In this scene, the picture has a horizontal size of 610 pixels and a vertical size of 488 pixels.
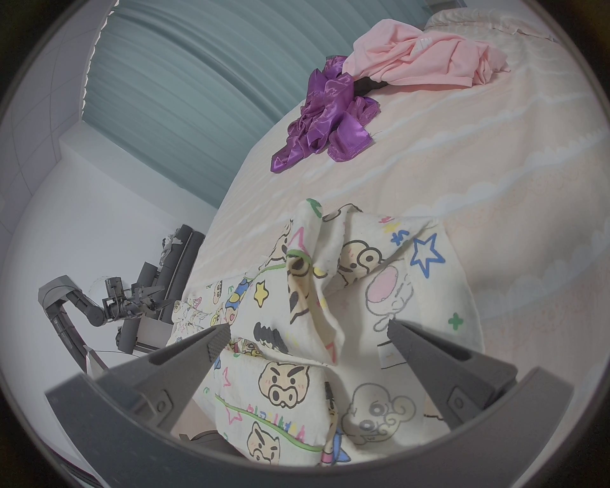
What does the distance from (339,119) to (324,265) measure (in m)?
0.25

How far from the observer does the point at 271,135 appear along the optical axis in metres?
0.84

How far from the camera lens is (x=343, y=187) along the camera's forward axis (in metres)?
0.19

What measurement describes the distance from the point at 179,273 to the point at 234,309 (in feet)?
6.67

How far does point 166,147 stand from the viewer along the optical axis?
4.499 ft

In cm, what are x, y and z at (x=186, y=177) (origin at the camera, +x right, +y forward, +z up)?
(-154.7, 176.3, 87.1)

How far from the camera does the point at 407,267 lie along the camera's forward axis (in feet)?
0.31

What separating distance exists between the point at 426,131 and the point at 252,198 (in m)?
0.41

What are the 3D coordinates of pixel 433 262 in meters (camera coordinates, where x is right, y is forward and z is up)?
(0.072, 0.078, -0.010)

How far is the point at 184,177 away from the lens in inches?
69.41

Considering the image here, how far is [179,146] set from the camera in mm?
1401

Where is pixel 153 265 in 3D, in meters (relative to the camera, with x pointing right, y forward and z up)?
(-1.723, 1.454, -0.238)

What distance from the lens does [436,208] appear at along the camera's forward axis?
102 mm

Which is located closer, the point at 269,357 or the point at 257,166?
the point at 269,357

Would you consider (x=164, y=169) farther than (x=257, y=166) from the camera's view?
Yes

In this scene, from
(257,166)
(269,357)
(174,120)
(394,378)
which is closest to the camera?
(394,378)

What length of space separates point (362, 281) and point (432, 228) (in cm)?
6.1

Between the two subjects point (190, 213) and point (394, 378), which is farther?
point (190, 213)

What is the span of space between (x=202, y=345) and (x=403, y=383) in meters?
0.11

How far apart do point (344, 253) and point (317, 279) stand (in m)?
0.03

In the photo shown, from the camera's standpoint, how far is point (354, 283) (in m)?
0.12

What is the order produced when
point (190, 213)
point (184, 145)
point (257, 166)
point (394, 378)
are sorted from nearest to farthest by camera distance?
point (394, 378) → point (257, 166) → point (184, 145) → point (190, 213)

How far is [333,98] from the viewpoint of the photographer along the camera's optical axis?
24.9cm
